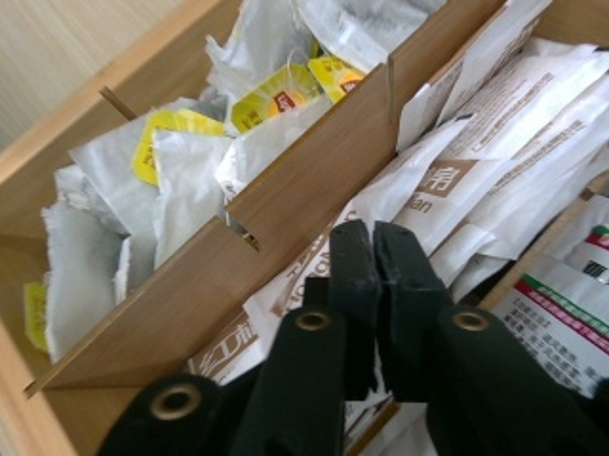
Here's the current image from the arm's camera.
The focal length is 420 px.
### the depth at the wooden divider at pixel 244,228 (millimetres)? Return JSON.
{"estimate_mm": 138}

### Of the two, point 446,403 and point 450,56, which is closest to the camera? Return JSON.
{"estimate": "point 446,403"}

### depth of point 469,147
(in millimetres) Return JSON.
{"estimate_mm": 143}

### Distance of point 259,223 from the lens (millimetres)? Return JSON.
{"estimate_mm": 138}

